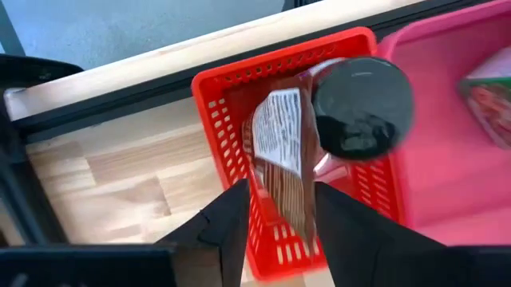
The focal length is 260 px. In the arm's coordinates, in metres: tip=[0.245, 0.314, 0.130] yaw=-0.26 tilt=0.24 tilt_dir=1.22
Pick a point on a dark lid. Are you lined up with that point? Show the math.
Dark lid: at (363, 108)
Where the gripper would land: (276, 177)
Gap right in the picture ≈ 0.032 m
Gap up in the picture ≈ 0.034 m
Picture right, in the arm's axes = (cos(yaw), sin(yaw)) = (cos(-0.26), sin(-0.26)) = (0.966, -0.257)
Picture up, in the arm's axes = (-sin(yaw), cos(yaw)) = (0.257, 0.966)
Move = gap right × picture right + gap up × picture up = 0.032 × (0.966, -0.257) + 0.034 × (0.257, 0.966) = (0.040, 0.025) m
Goal = tip + move = (0.245, 0.314) + (0.040, 0.025) = (0.285, 0.339) m
Distance to move = √(0.040² + 0.025²) = 0.047 m
Lined up (within 0.02 m)? 0.047 ≥ 0.02, so no
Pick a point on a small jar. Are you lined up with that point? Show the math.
Small jar: at (322, 134)
Where the gripper would land: (276, 177)
Gap right in the picture ≈ 0.016 m
Gap up in the picture ≈ 0.024 m
Picture right, in the arm's axes = (cos(yaw), sin(yaw)) = (cos(-0.26), sin(-0.26)) = (0.966, -0.257)
Picture up, in the arm's axes = (-sin(yaw), cos(yaw)) = (0.257, 0.966)
Move = gap right × picture right + gap up × picture up = 0.016 × (0.966, -0.257) + 0.024 × (0.257, 0.966) = (0.022, 0.019) m
Goal = tip + move = (0.245, 0.314) + (0.022, 0.019) = (0.267, 0.333) m
Distance to move = √(0.022² + 0.019²) = 0.029 m
Lined up (within 0.02 m)? 0.029 ≥ 0.02, so no
